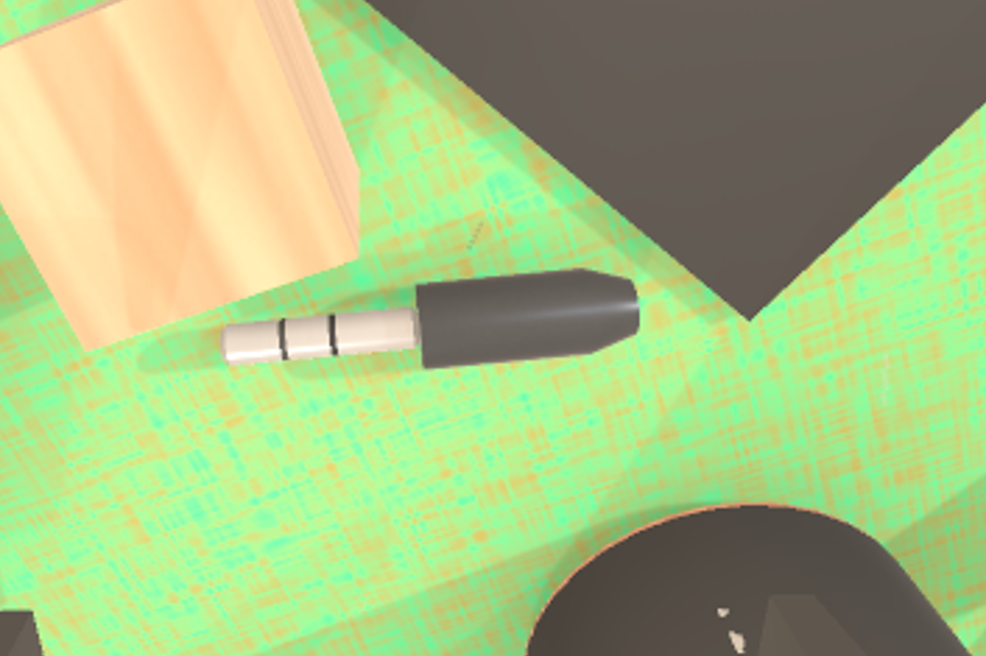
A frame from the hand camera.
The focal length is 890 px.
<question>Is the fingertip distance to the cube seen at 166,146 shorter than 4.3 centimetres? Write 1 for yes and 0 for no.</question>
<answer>0</answer>
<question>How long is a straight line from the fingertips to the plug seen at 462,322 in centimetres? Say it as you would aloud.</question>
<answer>five centimetres</answer>
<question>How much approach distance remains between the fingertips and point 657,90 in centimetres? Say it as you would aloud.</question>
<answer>six centimetres</answer>
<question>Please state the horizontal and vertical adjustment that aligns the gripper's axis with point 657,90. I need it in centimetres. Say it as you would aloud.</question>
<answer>four centimetres to the right, then four centimetres up</answer>
